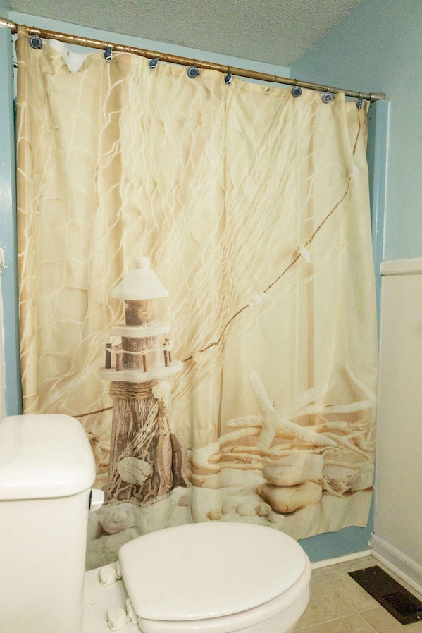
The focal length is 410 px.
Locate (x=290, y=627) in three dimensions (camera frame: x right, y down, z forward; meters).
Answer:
(0.17, 0.68, 0.88)

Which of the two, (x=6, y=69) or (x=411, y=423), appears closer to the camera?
(x=6, y=69)

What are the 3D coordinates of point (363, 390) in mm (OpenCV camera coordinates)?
(593, 289, 1593)

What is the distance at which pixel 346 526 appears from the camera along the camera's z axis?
164cm

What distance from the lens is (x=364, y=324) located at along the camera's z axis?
157cm

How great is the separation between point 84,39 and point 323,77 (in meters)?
1.10

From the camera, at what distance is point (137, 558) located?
95cm

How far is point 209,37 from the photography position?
5.88ft

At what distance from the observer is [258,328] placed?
4.84ft

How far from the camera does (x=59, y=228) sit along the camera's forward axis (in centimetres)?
125

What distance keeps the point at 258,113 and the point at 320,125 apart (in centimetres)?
24

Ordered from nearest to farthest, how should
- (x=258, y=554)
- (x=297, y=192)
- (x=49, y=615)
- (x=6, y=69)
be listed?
(x=49, y=615) < (x=258, y=554) < (x=6, y=69) < (x=297, y=192)

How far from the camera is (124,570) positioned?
914 millimetres

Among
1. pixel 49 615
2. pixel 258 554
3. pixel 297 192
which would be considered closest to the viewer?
pixel 49 615

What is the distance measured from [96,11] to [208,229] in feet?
3.42

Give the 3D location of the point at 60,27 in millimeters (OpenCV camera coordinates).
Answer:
(-617, -1184, 1700)

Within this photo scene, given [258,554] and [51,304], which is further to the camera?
[51,304]

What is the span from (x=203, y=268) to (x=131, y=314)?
0.28 m

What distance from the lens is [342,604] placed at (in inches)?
55.6

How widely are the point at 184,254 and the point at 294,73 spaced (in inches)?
50.7

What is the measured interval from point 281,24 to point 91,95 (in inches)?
37.7

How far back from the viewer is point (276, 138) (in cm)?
145

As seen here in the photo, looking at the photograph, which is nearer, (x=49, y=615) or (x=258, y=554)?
(x=49, y=615)
